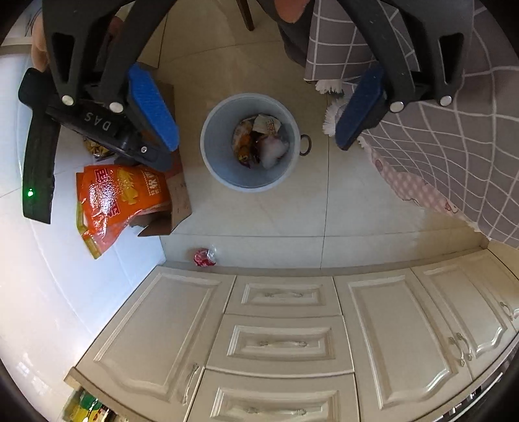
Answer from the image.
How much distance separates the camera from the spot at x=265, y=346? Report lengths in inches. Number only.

18.6

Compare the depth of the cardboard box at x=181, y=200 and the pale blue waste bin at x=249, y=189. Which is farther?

cardboard box

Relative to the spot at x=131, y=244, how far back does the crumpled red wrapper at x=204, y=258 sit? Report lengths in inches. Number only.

6.1

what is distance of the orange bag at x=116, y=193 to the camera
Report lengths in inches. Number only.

20.5

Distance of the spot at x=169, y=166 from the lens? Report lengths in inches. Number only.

6.6

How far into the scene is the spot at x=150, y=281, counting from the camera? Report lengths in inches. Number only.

29.5

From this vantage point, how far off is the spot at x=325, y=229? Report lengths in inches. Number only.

31.0

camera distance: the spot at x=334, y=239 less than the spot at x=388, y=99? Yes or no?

No

